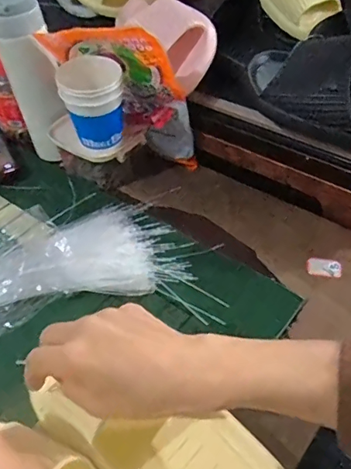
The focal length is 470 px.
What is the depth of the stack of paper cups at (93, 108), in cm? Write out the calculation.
Endpoints: (89, 54), (89, 149)
True span ~ 11.2 cm
Span in pixels = 149 - 54 = 95 px
Depth = focal length * true span / span in pixels = 470 * 11.2 / 95 = 55.4 cm
